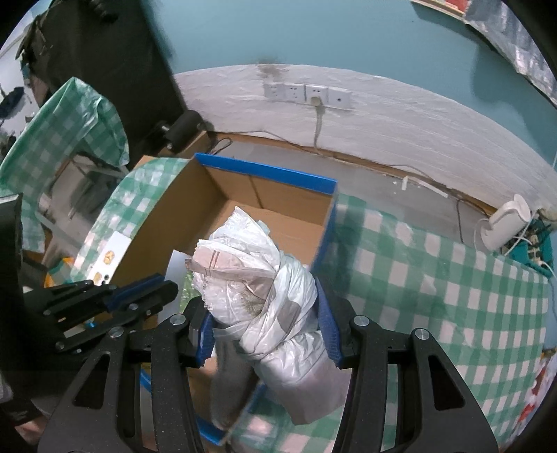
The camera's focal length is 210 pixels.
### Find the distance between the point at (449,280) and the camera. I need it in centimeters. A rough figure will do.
24 centimeters

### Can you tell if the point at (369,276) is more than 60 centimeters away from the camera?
No

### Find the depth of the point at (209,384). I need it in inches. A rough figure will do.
9 inches

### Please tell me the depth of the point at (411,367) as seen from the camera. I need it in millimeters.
50 millimeters

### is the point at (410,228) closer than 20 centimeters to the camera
No

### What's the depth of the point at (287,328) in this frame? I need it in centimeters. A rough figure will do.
9 centimeters

